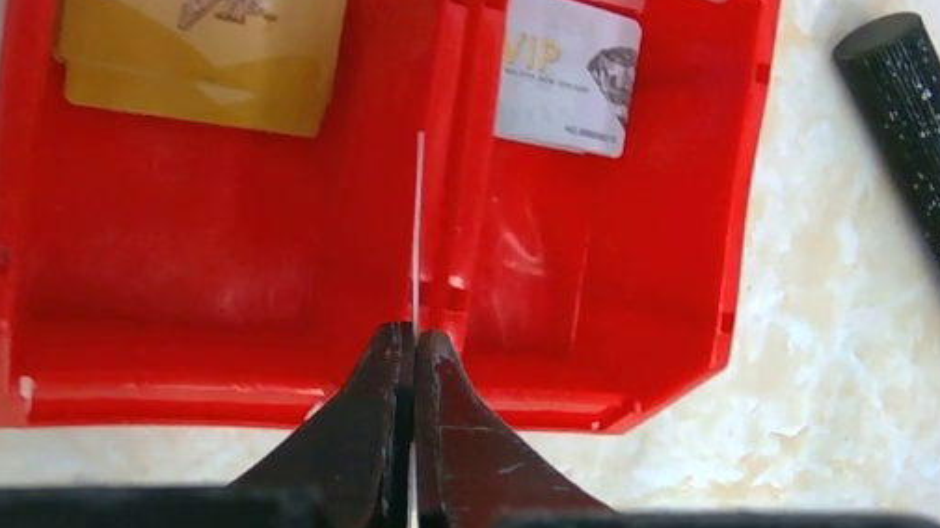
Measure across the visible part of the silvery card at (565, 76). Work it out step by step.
Actual span: about 5.5 cm
Endpoints: (555, 148), (577, 3)
Span in the image = sqrt((577 - 555)^2 + (148 - 3)^2) = 147 px
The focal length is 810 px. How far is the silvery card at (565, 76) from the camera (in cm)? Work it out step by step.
Distance from the camera = focal length * actual span / span in the image = 810 * 5.5 / 147 = 30.3 cm
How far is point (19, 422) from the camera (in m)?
0.228
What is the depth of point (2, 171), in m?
0.189
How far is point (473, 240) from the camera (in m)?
0.238
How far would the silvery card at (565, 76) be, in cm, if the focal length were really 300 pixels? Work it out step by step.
Distance from the camera = focal length * actual span / span in the image = 300 * 5.5 / 147 = 11.2 cm
